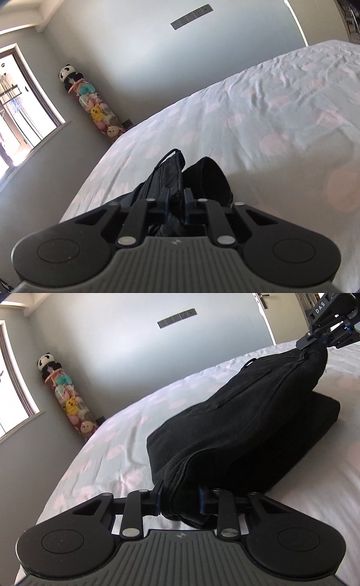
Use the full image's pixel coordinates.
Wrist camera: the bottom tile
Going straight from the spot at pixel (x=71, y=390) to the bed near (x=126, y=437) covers 159 cm.
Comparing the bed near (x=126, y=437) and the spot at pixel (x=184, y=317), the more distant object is the spot at pixel (x=184, y=317).
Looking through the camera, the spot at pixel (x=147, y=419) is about 59 cm away.
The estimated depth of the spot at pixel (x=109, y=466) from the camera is 39 cm.
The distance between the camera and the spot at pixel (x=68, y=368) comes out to 156 cm.
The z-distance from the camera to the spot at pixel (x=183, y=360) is 166 cm.
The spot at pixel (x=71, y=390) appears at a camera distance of 155 cm.
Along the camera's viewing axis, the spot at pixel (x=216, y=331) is 150 cm out.
